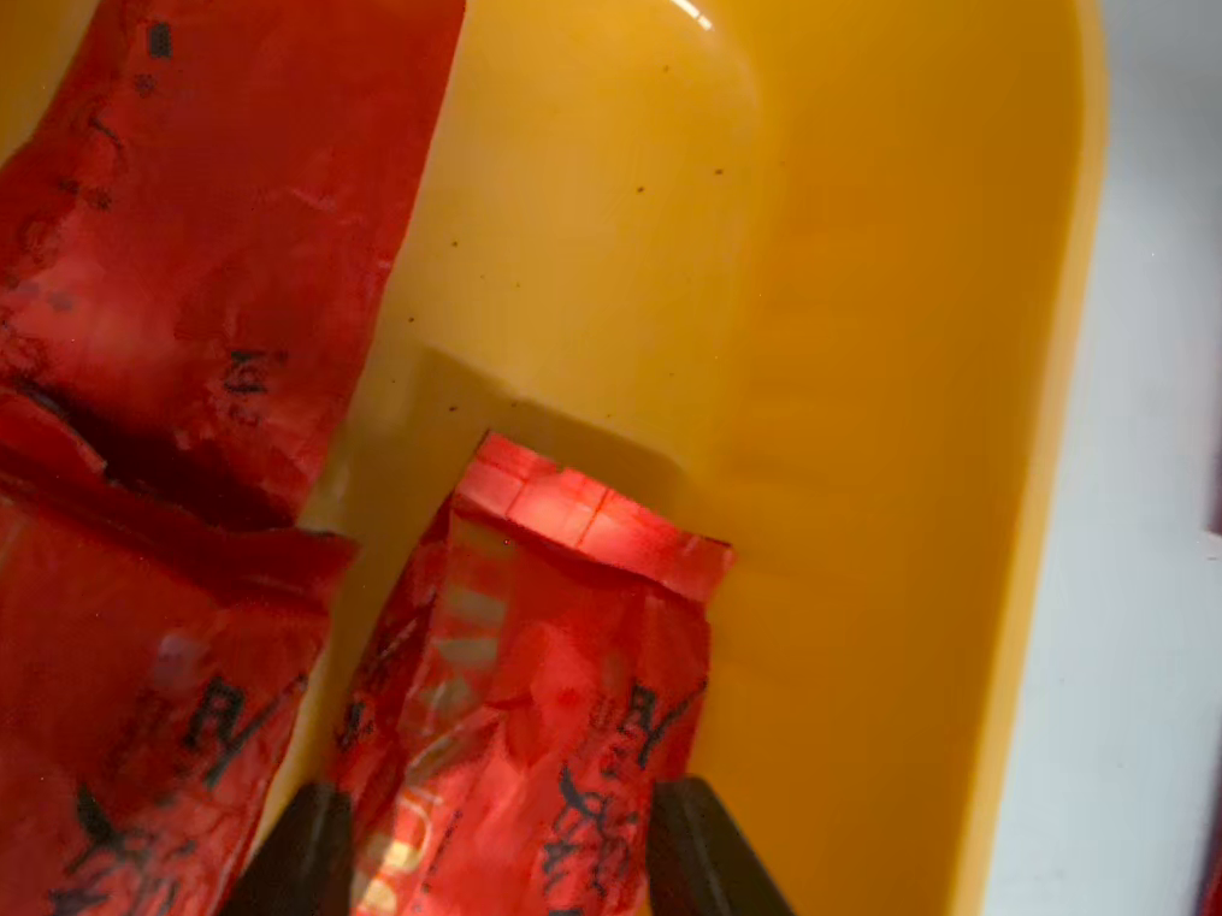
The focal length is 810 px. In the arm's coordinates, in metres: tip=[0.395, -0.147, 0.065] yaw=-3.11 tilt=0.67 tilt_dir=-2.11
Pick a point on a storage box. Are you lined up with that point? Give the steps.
Storage box: pixel (992, 244)
Spot straight below the gripper: (443, 739)
Offset right in the picture: about 0.080 m
Offset up in the picture: about 0.069 m
Picture right, in the arm's axes = (cos(yaw), sin(yaw)) = (cos(-3.11), sin(-3.11)) = (-1.000, -0.032)
Picture up, in the arm's axes = (-sin(yaw), cos(yaw)) = (0.032, -1.000)
Move = offset right * picture right + offset up * picture up = 0.080 * (-1.000, -0.032) + 0.069 * (0.032, -1.000) = (-0.078, -0.072) m
Goal = tip + move = (0.395, -0.147) + (-0.078, -0.072) = (0.317, -0.219) m
Length of the move = sqrt((-0.078)^2 + (-0.072)^2) = 0.106 m
Lined up (within 0.02 m)? 0.106 >= 0.02, so no
